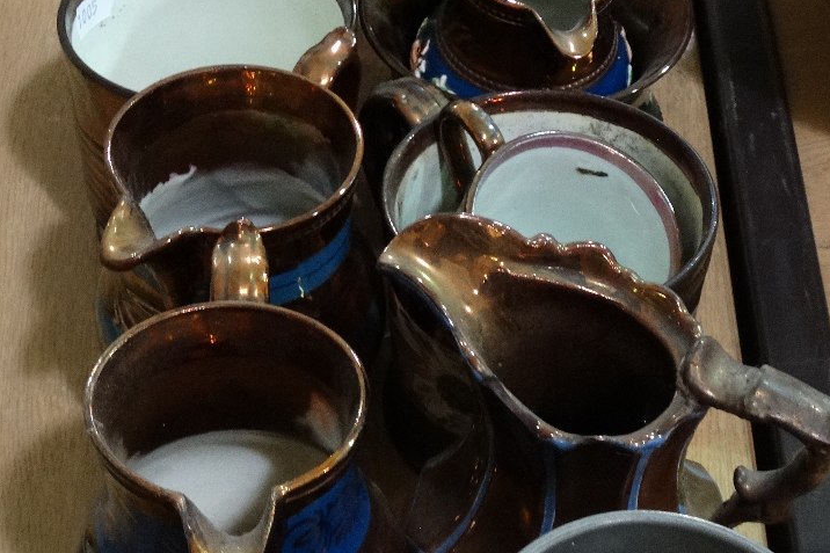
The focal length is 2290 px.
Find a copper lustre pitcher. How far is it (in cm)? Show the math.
Position in the image: (575, 400)
Opposite edges: (394, 344), (825, 465)
Span in the image = √((825 − 394)² + (465 − 344)²) = 448 px
Physical span ≈ 13.0 cm
Distance = focal length × physical span / span in the image = 2290 × 13.0 / 448 = 66.5 cm
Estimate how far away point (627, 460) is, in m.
0.632
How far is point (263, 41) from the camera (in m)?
0.900
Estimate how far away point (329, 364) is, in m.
0.666
